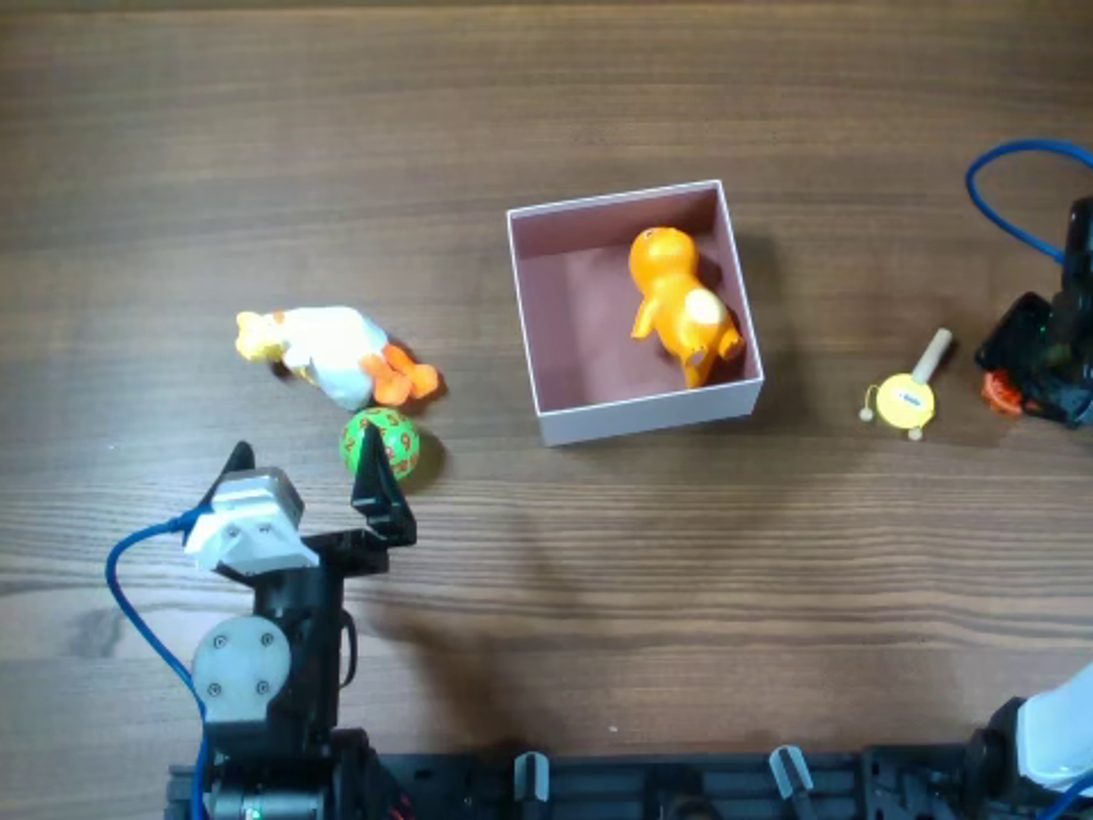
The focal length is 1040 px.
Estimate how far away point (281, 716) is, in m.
0.604
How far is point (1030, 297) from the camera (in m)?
0.846
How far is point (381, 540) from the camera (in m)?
0.734
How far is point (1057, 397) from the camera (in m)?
0.834
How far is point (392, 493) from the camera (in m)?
0.738
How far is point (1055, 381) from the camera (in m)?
0.802
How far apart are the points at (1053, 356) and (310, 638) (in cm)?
56.2
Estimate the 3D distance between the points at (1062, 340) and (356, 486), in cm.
48.9
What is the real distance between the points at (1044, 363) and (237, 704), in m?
0.610
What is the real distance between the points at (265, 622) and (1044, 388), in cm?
60.6
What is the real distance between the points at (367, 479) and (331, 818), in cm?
21.2
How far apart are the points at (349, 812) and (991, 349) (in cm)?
58.9
